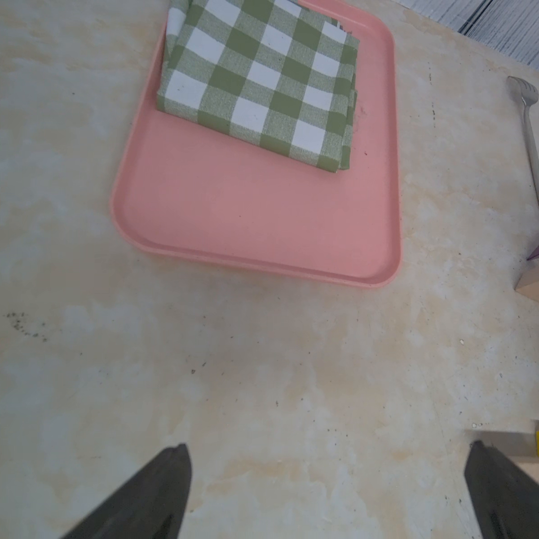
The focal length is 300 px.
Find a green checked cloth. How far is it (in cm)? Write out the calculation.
Pixel: (257, 77)
Edge pixels: (163, 65), (355, 92)
Size in pixels = sqrt((355 - 163)^2 + (92 - 65)^2) = 194 px
True size ≈ 16.5 cm
Distance from the camera = focal length * true size / size in pixels = 300 * 16.5 / 194 = 25.5 cm
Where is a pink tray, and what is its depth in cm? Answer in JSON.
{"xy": [212, 199], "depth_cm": 23.3}
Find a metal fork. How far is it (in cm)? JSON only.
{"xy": [523, 88], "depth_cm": 39.9}
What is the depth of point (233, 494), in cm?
18.6
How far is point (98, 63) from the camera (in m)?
0.240
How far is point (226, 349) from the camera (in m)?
0.208
